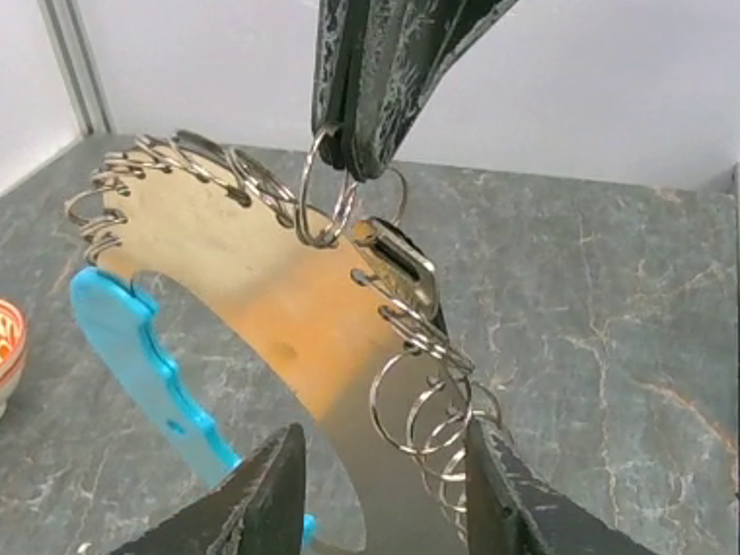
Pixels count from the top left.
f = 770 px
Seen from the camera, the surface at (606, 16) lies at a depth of 70 cm.
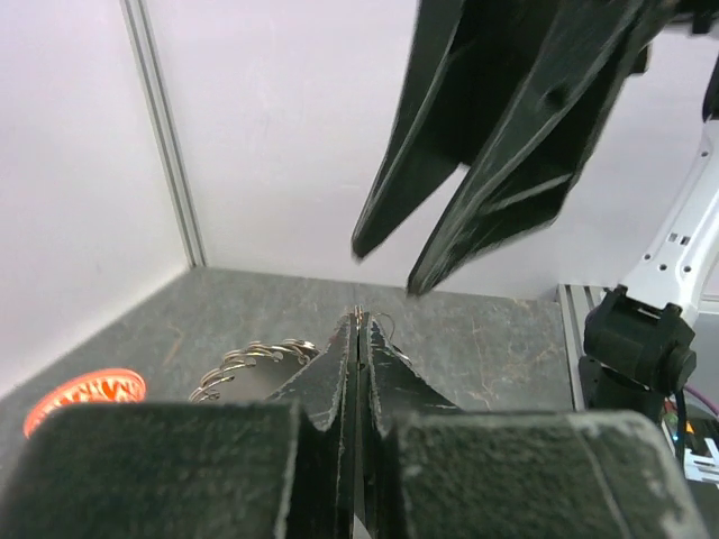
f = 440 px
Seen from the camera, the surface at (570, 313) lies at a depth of 67 cm.
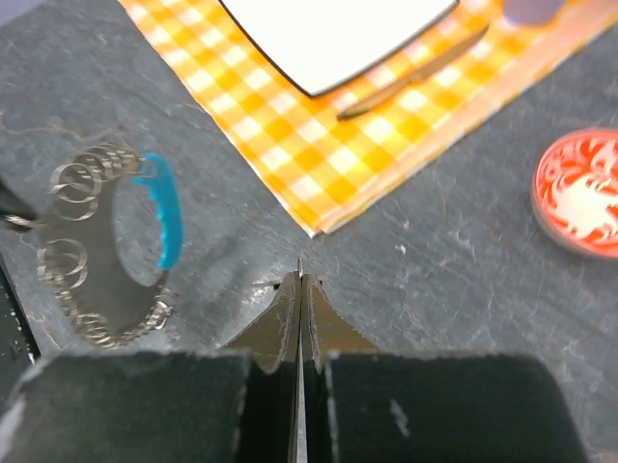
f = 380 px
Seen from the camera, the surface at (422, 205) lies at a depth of 38 cm.
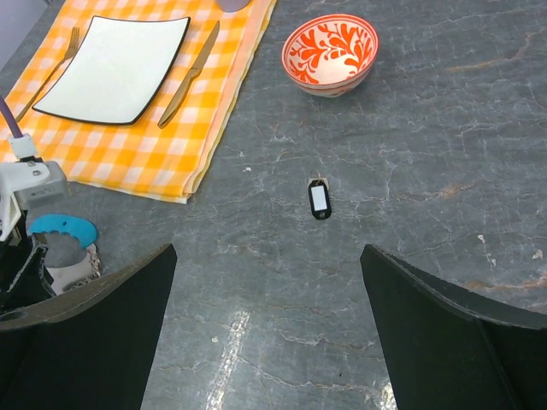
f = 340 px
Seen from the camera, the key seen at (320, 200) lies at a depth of 38 cm.
